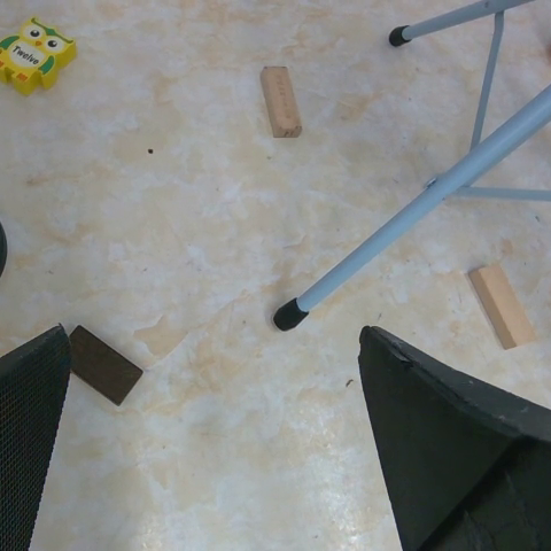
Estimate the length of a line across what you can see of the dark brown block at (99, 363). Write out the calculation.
Actual span ~ 2.9 cm
Endpoints: (86, 382), (110, 348)
Apparent span = sqrt((110 - 86)**2 + (382 - 348)**2) = 42 px
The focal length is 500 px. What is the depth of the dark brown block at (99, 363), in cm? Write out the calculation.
Distance = focal length * actual span / apparent span = 500 * 2.9 / 42 = 34.5 cm
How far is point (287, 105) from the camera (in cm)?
47.7
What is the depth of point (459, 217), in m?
0.485
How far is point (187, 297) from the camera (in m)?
0.404
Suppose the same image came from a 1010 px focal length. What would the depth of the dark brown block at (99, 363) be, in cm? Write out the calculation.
Distance = focal length * actual span / apparent span = 1010 * 2.9 / 42 = 69.7 cm
